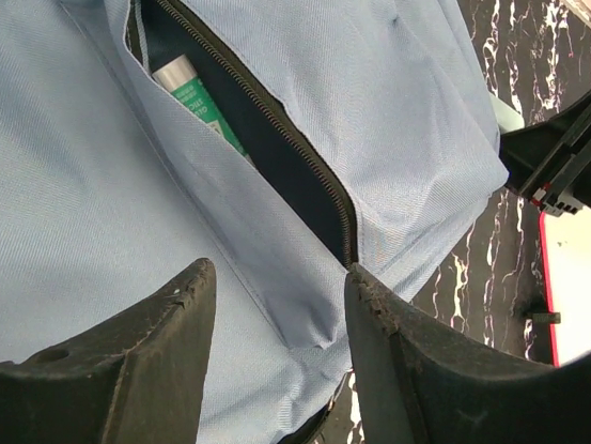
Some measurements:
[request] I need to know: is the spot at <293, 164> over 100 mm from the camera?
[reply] Yes
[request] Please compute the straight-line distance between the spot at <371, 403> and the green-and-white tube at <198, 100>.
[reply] ~168 mm
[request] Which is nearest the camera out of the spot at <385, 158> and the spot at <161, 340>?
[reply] The spot at <161, 340>
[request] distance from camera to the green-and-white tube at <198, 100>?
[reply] ~222 mm
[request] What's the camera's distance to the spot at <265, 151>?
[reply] ~221 mm
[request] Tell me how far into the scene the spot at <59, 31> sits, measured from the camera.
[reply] ~222 mm
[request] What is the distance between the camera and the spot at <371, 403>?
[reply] ~103 mm
